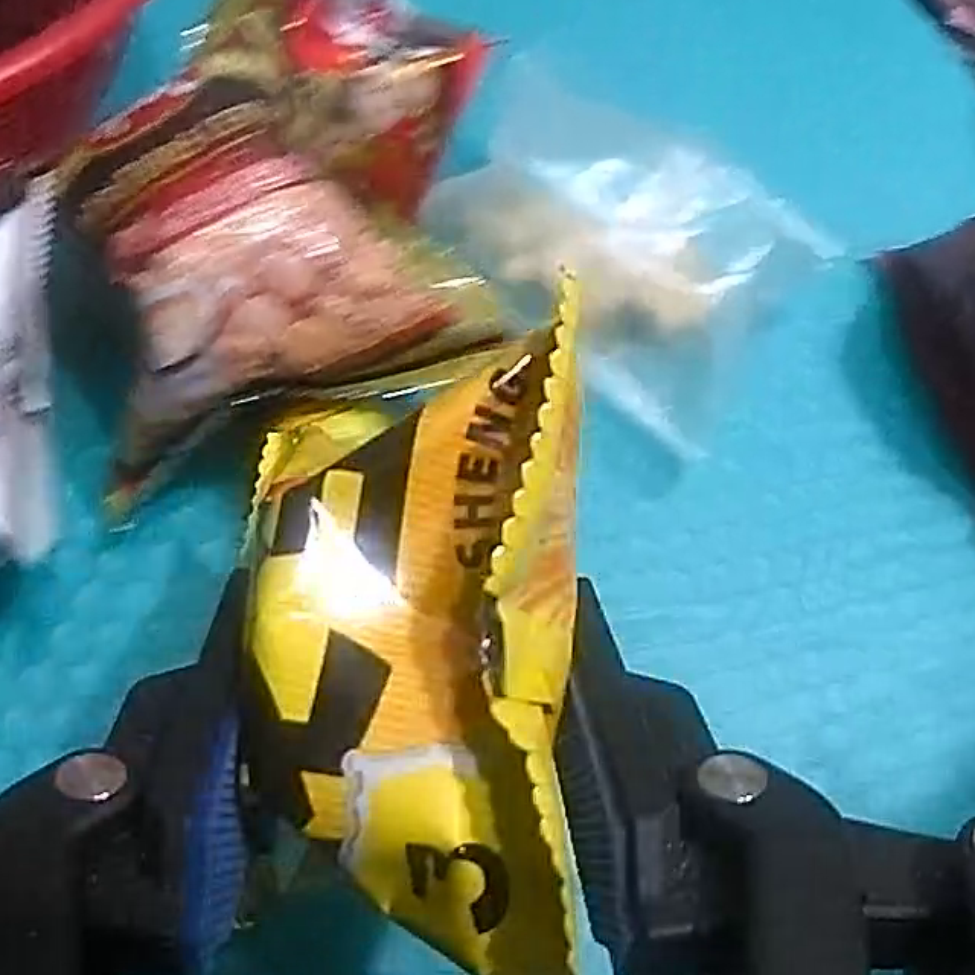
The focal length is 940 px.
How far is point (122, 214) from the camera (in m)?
0.15
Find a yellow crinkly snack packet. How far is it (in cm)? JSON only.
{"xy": [422, 703], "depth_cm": 8.1}
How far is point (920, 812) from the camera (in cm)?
14.7
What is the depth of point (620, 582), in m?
0.17
